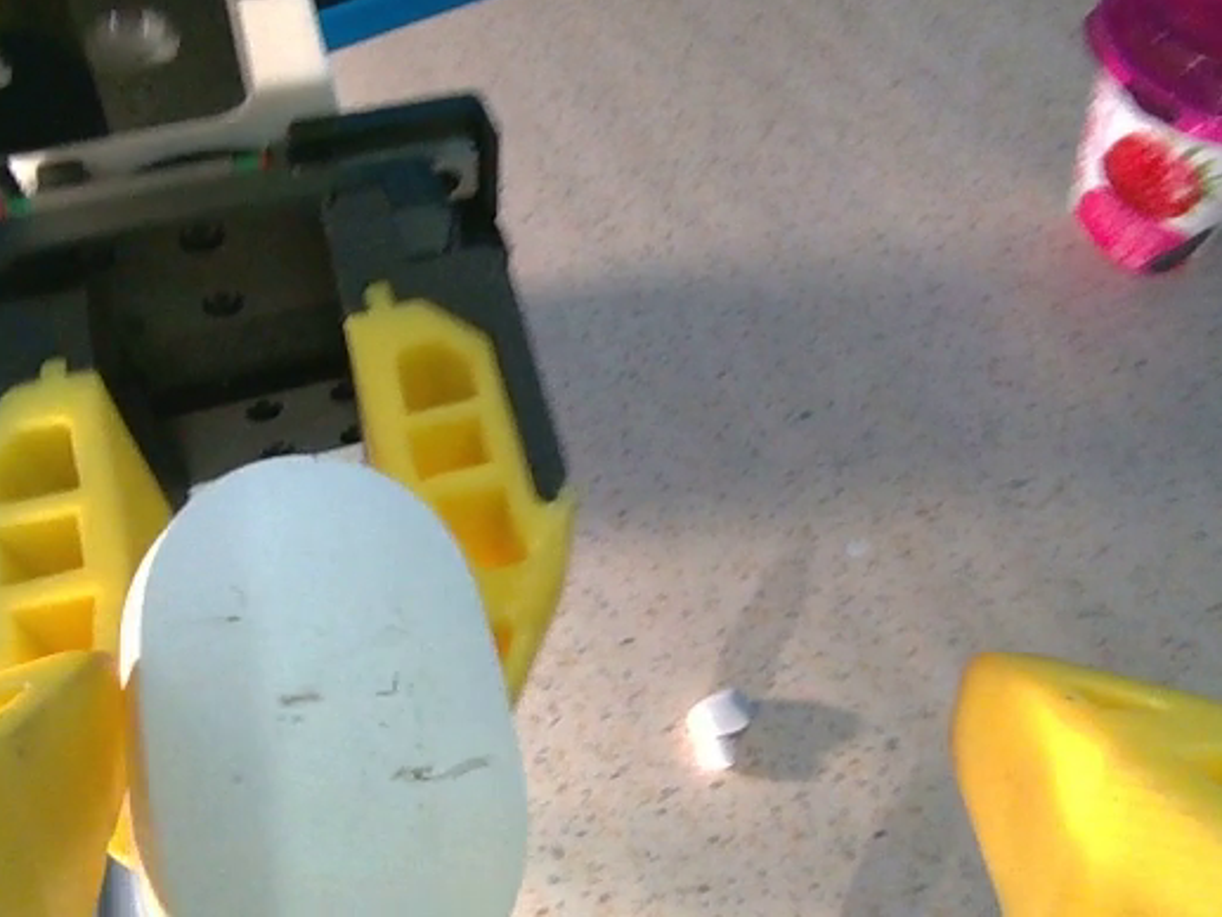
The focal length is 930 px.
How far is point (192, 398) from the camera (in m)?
0.166
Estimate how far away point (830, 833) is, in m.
0.301
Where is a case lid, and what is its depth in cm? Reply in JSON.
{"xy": [327, 691], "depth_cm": 9.1}
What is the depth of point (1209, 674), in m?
0.311
